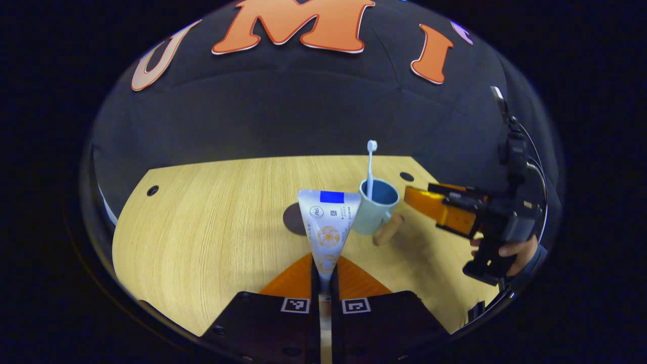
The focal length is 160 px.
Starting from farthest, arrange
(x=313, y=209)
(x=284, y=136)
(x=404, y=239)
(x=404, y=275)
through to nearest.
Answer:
(x=284, y=136), (x=404, y=239), (x=404, y=275), (x=313, y=209)

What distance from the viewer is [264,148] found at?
481mm

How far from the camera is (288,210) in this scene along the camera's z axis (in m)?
0.373

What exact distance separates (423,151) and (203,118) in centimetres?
86.9

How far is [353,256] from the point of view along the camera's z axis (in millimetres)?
291

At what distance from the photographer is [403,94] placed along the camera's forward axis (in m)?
0.401

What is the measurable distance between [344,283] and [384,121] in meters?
0.548

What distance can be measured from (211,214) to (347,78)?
1.733 ft

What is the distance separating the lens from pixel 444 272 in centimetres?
25.3

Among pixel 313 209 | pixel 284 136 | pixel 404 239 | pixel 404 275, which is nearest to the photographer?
pixel 313 209

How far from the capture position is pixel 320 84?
34.7 centimetres

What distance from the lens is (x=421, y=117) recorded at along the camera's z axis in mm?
485

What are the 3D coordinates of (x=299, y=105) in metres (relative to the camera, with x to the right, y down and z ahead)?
(-0.061, -0.249, 0.388)

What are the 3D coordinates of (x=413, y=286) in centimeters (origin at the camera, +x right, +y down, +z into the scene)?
(18.6, 23.3, 23.0)

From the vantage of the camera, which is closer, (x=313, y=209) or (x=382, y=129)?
(x=313, y=209)

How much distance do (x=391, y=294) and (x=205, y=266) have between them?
0.324 metres

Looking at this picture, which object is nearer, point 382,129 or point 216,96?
point 216,96

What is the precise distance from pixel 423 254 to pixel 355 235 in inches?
7.22

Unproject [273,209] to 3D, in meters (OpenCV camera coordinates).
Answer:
(-0.119, 0.064, 0.374)

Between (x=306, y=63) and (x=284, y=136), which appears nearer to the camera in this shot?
(x=306, y=63)

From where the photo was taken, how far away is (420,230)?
35.3 cm

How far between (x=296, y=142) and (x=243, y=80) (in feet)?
0.914

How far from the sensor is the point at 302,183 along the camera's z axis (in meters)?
0.462
